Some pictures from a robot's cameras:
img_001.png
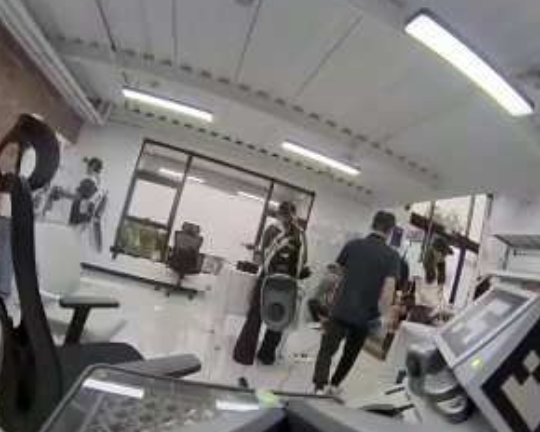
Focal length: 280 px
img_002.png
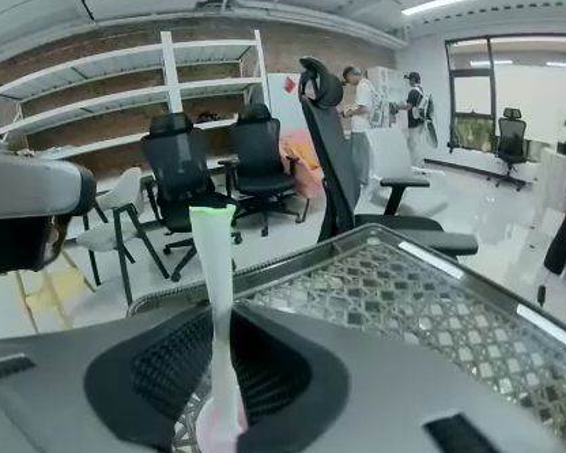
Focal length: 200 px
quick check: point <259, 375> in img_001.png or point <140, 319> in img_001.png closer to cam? Point <259, 375> in img_001.png is in front.
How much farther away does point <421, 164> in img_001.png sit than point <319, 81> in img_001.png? by 97 centimetres
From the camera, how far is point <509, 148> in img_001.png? I'd estimate 243 centimetres.
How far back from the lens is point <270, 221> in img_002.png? The depth is 177 centimetres.
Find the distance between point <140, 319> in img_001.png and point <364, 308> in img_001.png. approx 213 centimetres
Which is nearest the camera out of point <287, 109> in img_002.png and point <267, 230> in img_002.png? Point <267, 230> in img_002.png, by the look of it.
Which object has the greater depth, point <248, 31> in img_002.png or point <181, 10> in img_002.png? Looks like point <248, 31> in img_002.png.
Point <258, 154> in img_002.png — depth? Approximately 173 centimetres.
